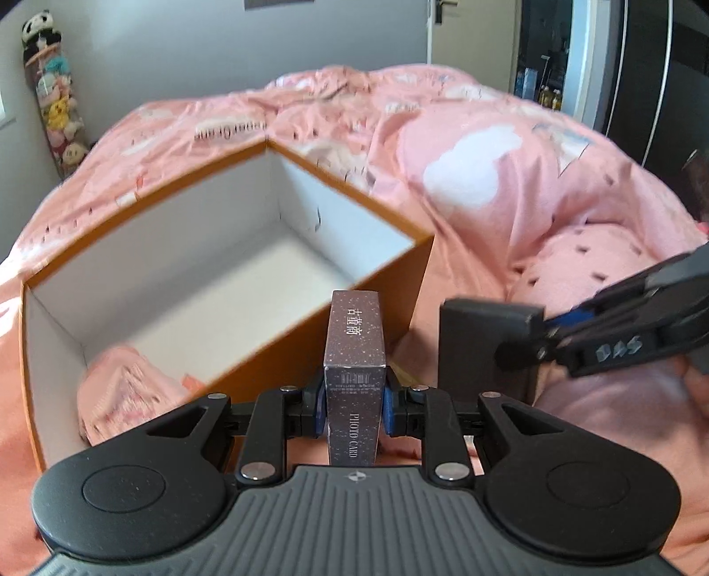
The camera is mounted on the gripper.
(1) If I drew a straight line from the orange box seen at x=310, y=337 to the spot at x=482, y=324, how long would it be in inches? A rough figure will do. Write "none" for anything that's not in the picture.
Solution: It's about 4 inches.
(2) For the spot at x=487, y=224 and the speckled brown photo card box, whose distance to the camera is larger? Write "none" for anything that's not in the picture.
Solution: That's the spot at x=487, y=224.
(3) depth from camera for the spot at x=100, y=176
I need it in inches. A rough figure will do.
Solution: Looks like 23 inches.
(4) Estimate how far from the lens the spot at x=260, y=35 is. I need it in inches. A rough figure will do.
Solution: About 57 inches.
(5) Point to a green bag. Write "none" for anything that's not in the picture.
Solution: none
